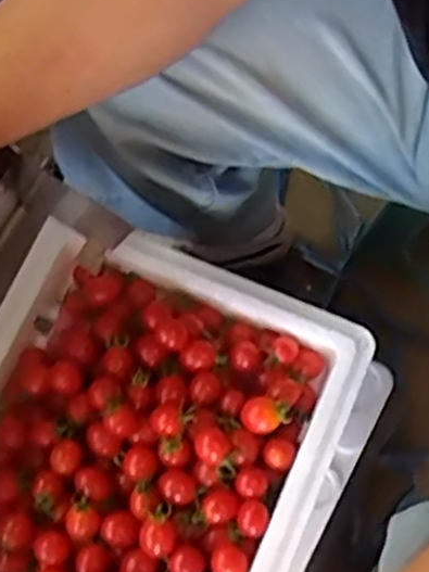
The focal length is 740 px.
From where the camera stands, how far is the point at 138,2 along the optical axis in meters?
0.400

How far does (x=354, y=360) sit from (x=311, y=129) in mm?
165

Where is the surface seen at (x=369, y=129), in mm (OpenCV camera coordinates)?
(109, -109, 531)

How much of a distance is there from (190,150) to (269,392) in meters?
0.184

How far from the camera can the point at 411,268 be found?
81.9cm

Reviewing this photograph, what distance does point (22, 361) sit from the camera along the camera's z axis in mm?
554

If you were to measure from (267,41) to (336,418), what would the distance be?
9.99 inches

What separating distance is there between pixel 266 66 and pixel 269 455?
26.1 cm

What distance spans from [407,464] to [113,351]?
0.416 metres

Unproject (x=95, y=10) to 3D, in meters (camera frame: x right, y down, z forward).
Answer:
(-0.064, -0.146, 0.399)

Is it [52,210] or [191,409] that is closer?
[191,409]

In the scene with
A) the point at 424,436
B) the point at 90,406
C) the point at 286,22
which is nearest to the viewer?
the point at 286,22

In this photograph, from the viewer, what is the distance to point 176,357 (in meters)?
0.541

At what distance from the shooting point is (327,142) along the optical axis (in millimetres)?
531

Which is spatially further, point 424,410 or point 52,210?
point 424,410

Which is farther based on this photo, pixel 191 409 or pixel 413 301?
pixel 413 301

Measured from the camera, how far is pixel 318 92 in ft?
1.664

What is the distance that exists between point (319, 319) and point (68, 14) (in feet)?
0.890

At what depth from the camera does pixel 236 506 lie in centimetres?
50.5

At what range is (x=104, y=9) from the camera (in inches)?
15.73

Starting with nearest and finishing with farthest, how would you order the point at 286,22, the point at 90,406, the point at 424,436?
the point at 286,22 → the point at 90,406 → the point at 424,436

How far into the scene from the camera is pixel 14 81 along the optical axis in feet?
1.311

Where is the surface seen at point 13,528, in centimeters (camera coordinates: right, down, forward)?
(-13.8, 16.7, 49.8)
